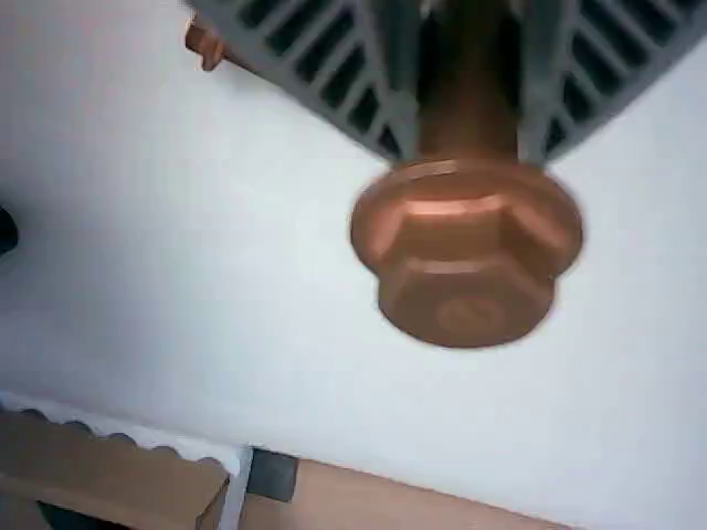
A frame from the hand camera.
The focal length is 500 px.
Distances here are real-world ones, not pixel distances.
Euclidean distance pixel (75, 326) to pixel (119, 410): 0.055 m
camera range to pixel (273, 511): 0.292 m
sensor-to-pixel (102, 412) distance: 0.290 m
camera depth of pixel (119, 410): 0.291 m
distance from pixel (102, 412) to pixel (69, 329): 0.052 m
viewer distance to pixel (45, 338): 0.292 m
